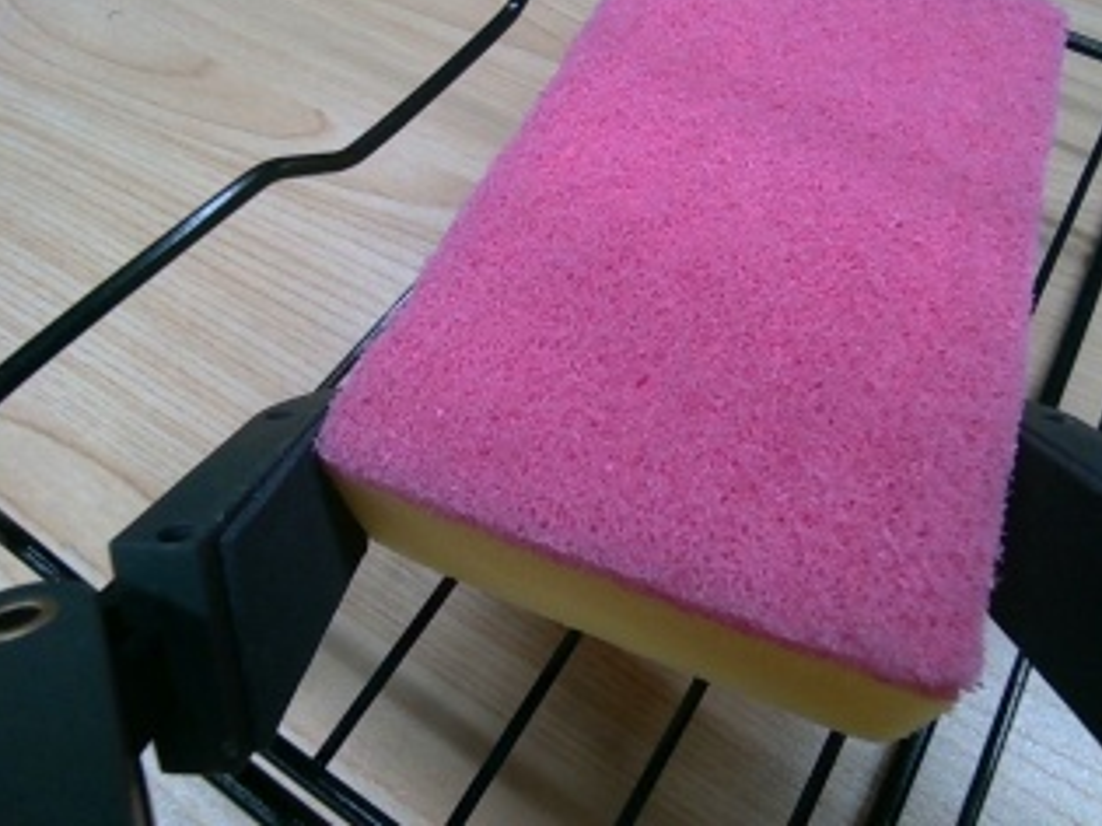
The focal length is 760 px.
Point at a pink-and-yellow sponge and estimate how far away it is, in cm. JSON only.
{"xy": [725, 316], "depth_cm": 8.2}
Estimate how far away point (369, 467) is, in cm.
7.5
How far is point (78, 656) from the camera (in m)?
0.055
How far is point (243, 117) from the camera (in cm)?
19.5
